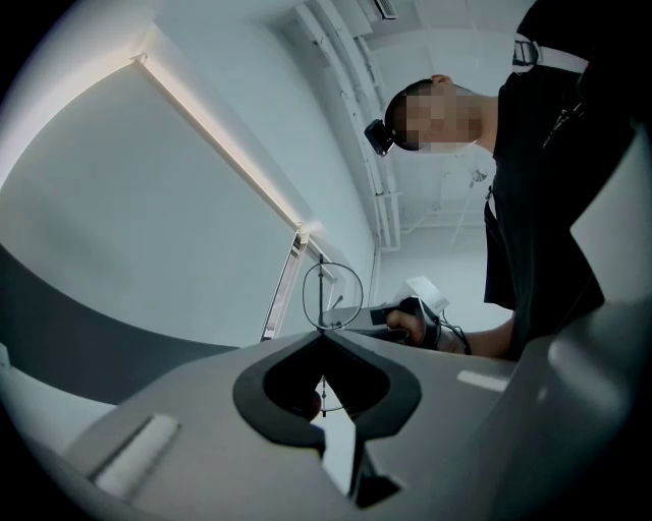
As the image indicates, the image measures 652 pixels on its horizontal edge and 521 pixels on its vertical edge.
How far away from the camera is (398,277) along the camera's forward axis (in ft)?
9.63

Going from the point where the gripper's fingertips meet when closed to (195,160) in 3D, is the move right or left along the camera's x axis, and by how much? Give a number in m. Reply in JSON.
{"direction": "left", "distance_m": 0.500}

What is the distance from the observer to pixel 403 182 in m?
2.02

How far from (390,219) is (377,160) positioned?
3.635 ft

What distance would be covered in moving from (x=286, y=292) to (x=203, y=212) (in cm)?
71.7

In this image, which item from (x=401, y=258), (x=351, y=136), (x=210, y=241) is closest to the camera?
(x=210, y=241)

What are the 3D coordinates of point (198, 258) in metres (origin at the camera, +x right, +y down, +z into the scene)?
(-0.468, -0.001, 0.485)

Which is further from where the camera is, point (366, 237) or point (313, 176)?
point (366, 237)

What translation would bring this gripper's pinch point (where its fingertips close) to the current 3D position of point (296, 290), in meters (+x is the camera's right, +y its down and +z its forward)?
(-0.197, 0.173, 0.981)

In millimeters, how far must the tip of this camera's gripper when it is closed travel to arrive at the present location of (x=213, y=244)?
631

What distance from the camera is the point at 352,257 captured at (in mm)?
1654

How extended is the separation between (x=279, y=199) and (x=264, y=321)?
0.69 m

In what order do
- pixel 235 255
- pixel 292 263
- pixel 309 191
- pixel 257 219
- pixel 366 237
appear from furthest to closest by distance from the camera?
pixel 366 237, pixel 292 263, pixel 309 191, pixel 257 219, pixel 235 255

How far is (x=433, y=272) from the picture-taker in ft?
8.49

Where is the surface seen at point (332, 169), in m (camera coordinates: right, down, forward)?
(0.081, -0.773, 1.210)

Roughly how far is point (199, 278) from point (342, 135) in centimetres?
174.5

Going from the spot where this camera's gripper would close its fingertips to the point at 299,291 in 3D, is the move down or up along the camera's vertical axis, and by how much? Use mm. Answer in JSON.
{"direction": "down", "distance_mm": 185}

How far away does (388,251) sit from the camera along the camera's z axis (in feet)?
10.34

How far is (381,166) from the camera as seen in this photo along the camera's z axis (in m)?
1.54

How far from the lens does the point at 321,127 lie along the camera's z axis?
103.9cm

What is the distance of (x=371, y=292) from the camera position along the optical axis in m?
3.07

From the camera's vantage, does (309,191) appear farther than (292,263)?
No

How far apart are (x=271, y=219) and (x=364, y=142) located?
4.030 feet

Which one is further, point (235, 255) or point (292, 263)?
point (292, 263)

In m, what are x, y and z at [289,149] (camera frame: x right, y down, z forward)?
(-0.177, -0.588, 0.708)

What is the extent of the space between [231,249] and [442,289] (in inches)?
127.76

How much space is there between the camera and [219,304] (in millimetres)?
563
